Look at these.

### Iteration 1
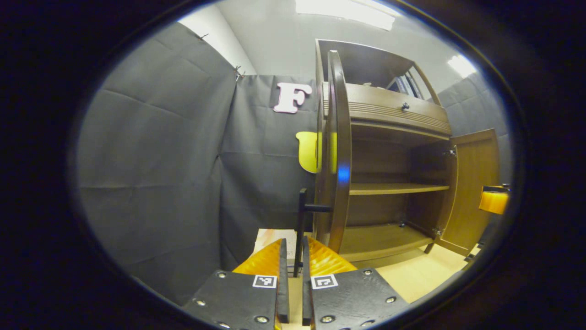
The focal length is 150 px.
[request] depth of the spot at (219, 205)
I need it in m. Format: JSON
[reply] {"result_m": 0.89}
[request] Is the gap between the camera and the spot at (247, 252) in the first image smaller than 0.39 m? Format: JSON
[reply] {"result": false}

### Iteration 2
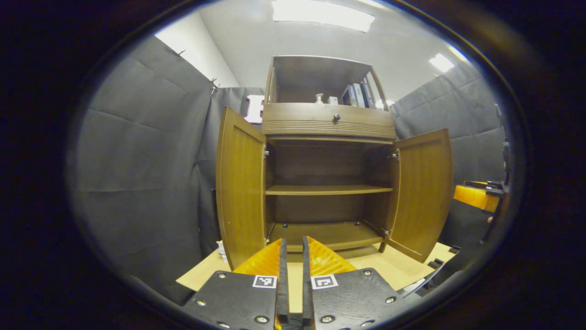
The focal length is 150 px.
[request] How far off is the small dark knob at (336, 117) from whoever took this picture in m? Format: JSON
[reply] {"result_m": 0.55}
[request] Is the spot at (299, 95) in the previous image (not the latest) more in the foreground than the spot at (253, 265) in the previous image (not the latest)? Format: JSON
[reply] {"result": false}
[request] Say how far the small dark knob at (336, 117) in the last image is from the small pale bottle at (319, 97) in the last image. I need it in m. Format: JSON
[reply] {"result_m": 0.38}
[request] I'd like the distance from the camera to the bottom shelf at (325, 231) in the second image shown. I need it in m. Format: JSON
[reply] {"result_m": 0.77}
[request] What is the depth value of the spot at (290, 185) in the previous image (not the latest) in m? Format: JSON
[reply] {"result_m": 1.02}
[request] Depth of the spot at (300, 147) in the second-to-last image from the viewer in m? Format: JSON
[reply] {"result_m": 1.05}
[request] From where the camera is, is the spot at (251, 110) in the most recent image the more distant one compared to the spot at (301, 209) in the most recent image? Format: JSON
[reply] {"result": true}
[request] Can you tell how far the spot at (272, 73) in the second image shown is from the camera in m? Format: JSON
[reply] {"result_m": 0.67}
